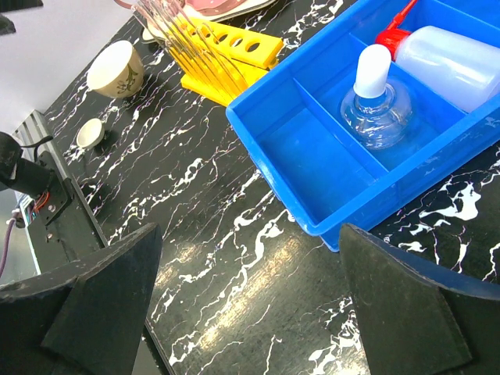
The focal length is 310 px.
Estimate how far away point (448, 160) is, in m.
0.275
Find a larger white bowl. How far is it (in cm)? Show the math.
Location: (118, 69)
Opposite edges: (88, 86), (141, 60)
Size in the image = √((141 - 88)² + (86 - 60)²) = 59 px
Real size ≈ 11.2 cm
Distance = focal length · real size / size in the image = 310 · 11.2 / 59 = 58.8 cm
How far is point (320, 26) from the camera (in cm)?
47.2
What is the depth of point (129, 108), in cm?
61.3
